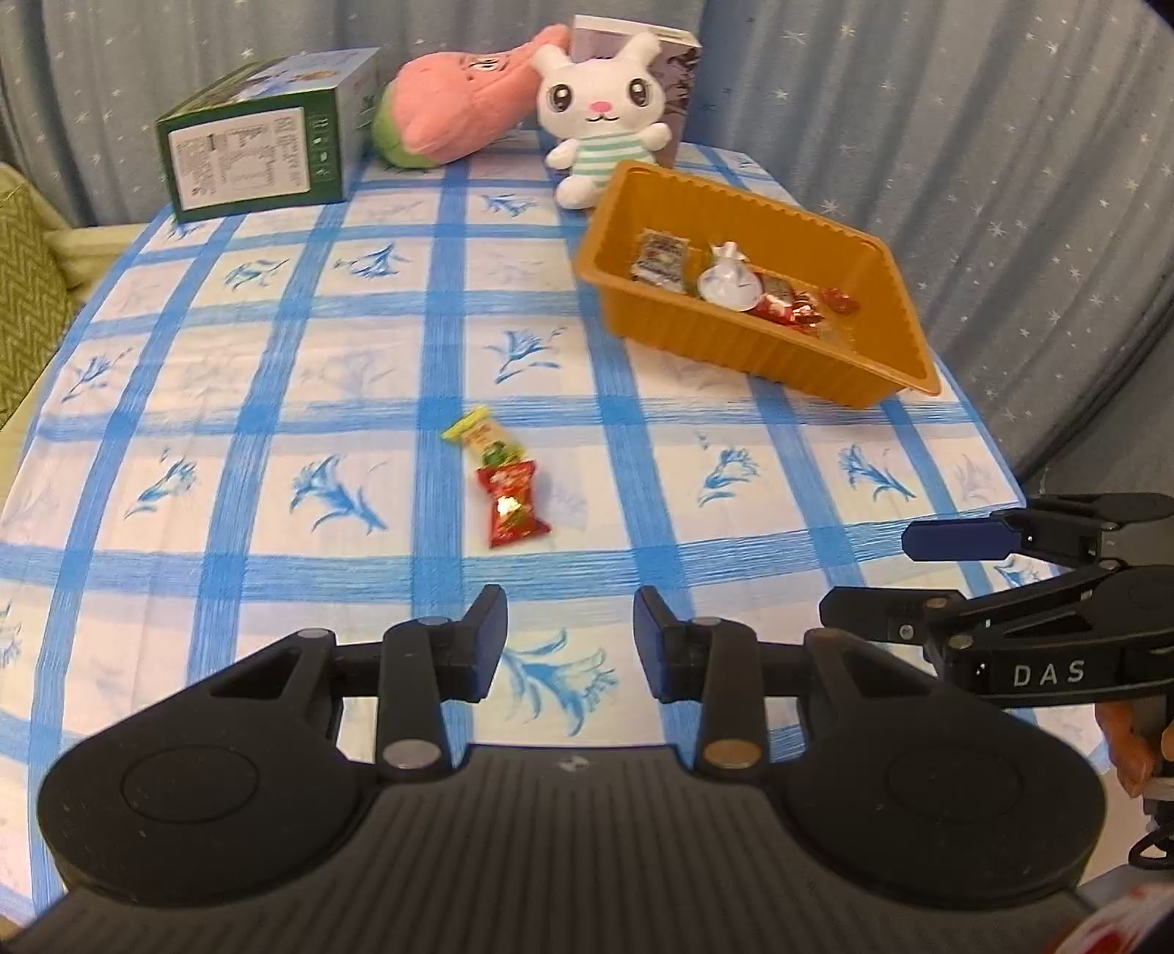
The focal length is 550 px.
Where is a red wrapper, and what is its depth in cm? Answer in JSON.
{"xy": [515, 521], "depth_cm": 28.1}
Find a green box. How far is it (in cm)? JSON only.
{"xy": [275, 133], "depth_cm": 39.7}
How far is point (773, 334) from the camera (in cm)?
32.5
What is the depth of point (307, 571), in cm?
25.8
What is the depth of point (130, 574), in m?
0.232
